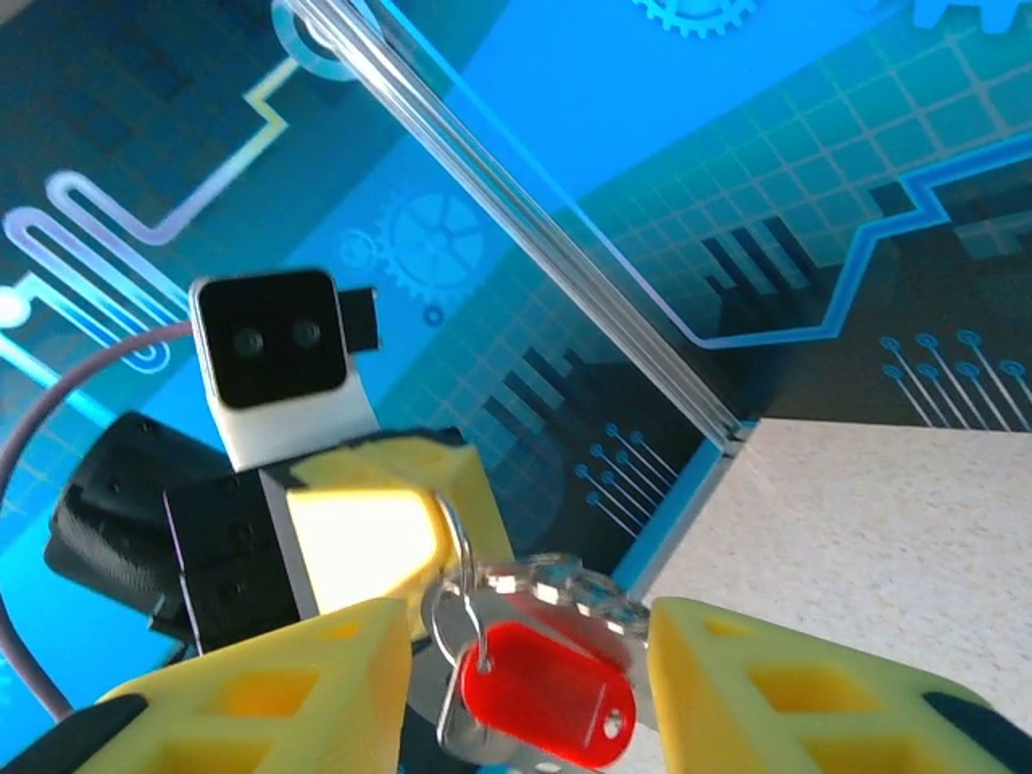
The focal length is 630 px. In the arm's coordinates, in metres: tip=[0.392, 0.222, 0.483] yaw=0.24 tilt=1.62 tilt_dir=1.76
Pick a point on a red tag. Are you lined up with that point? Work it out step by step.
Red tag: pixel (565, 702)
Where the gripper would land if lowered vertically: below the image
Offset right in the image ≈ -0.012 m
Offset up in the image ≈ 0.007 m
Image right, in the arm's axes = (cos(yaw), sin(yaw)) = (cos(0.24), sin(0.24)) = (0.971, 0.238)
Image up, in the arm's axes = (-sin(yaw), cos(yaw)) = (-0.238, 0.971)
Move = offset right · image right + offset up · image up = -0.012 · (0.971, 0.238) + 0.007 · (-0.238, 0.971) = (-0.013, 0.004) m
Goal = tip + move = (0.392, 0.222) + (-0.013, 0.004) = (0.379, 0.226) m
Length of the move = √((-0.013)² + 0.004²) = 0.014 m
Lined up (within 0.02 m)? 0.014 < 0.02, so yes
